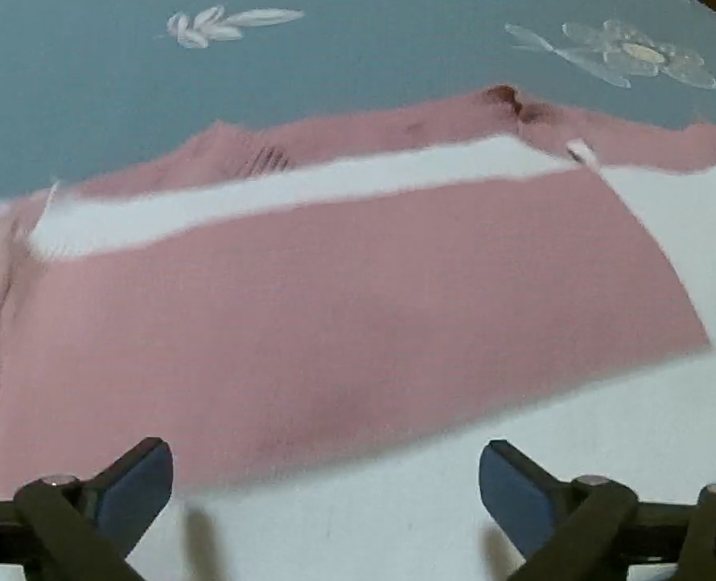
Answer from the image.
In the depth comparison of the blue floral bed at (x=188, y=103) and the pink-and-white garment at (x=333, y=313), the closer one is the pink-and-white garment.
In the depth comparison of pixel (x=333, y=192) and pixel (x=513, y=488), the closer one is pixel (x=513, y=488).
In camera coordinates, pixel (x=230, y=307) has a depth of 22.0 cm.
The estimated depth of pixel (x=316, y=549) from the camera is 16.9 cm.
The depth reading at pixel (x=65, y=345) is 20.1 cm.
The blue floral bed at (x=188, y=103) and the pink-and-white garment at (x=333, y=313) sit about 20.9 cm from each other.
